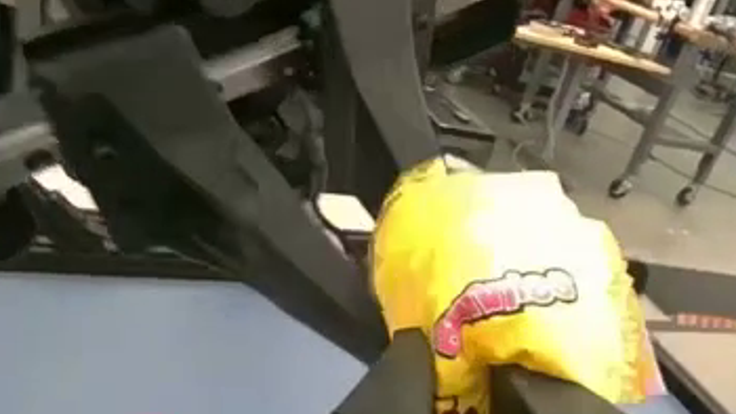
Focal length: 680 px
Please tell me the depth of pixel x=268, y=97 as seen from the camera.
0.177 m.
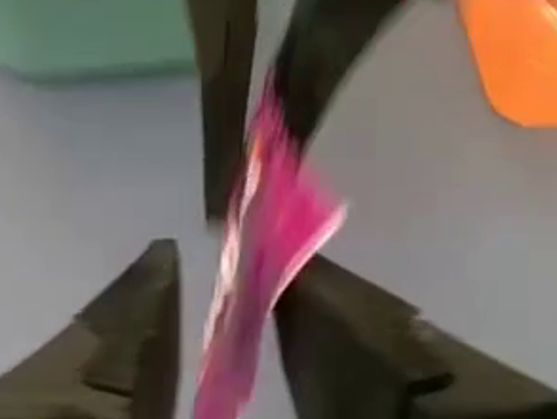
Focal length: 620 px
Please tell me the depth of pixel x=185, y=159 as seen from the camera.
0.296 m.
